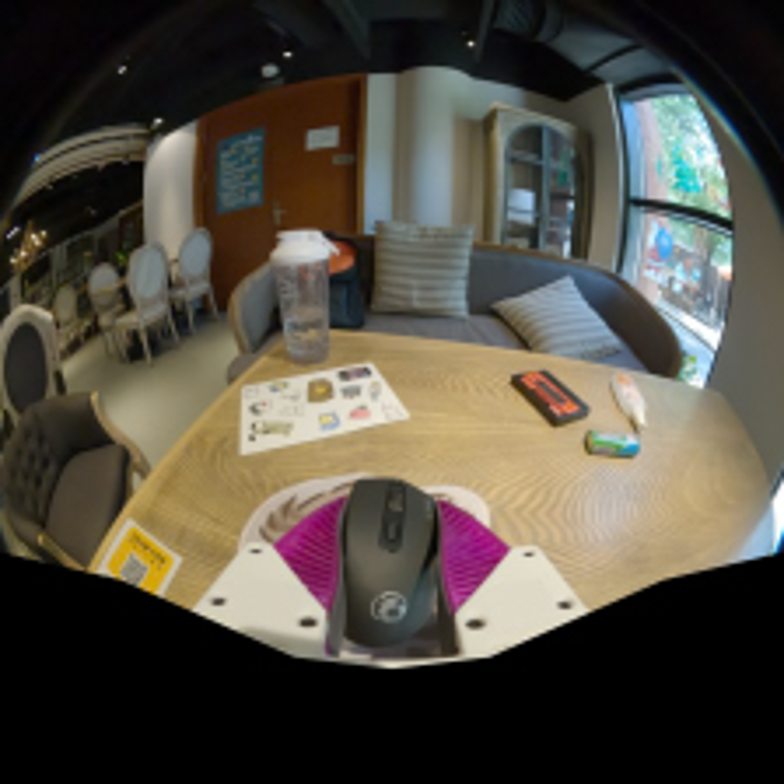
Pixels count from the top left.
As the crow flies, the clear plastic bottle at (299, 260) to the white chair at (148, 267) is 241.9 centimetres.
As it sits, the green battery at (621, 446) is 2.1 centimetres tall.
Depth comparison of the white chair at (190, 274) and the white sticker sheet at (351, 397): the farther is the white chair.
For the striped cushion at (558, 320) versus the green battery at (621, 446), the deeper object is the striped cushion.
